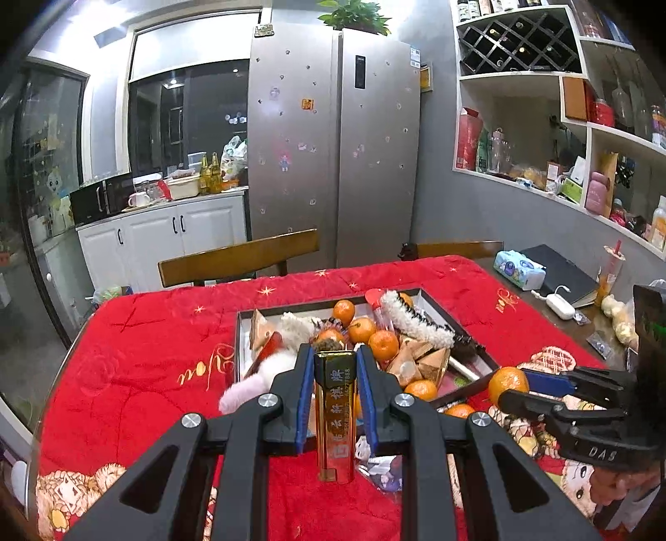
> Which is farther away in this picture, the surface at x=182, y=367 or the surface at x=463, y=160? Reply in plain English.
The surface at x=463, y=160.
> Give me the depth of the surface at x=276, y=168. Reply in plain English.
42.2 inches, roughly.
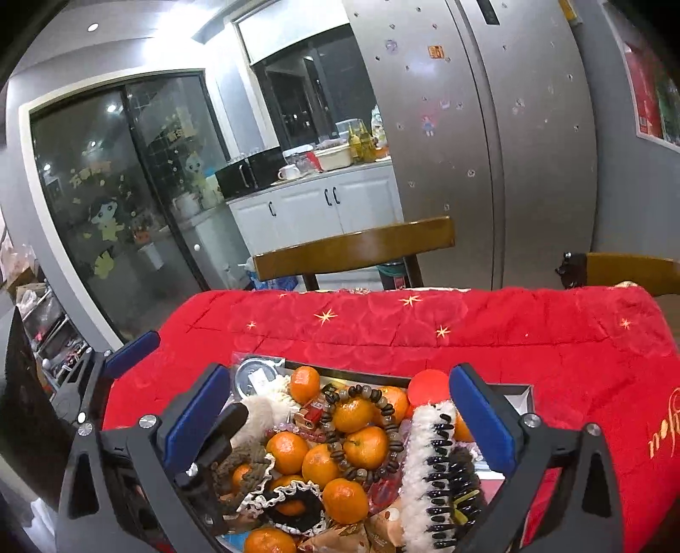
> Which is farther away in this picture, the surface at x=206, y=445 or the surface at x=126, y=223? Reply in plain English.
The surface at x=126, y=223.
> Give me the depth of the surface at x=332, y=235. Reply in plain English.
67.4 inches, roughly.
